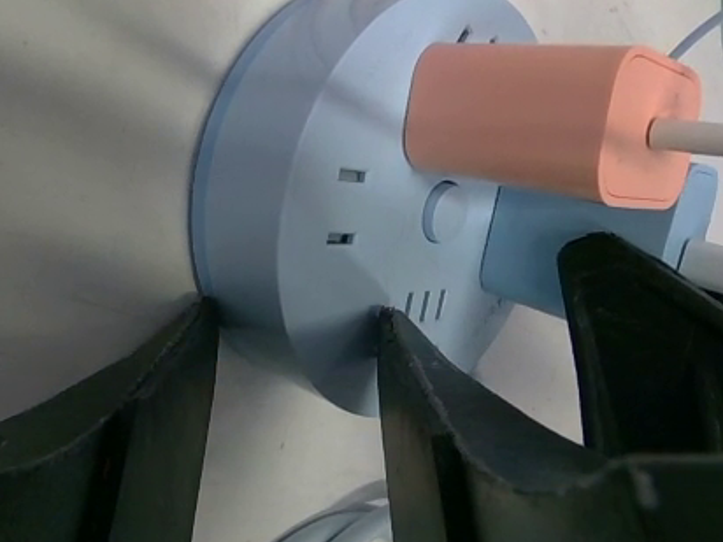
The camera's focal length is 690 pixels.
Q1. Panning which way, right or left, would be sensible if you want the blue plug centred in the shot? Answer in JSON.
A1. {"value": "right"}

Q2. Suppose the picture is mirrored left-to-right. Is the blue plug then to the right or left of the round blue socket hub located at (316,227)? Answer in JSON.
A2. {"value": "left"}

Q3. If the wrist rolled 180 degrees so the camera is upside down, would the orange charger show up to the right or left of the round blue socket hub? Answer in JSON.
A3. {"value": "left"}

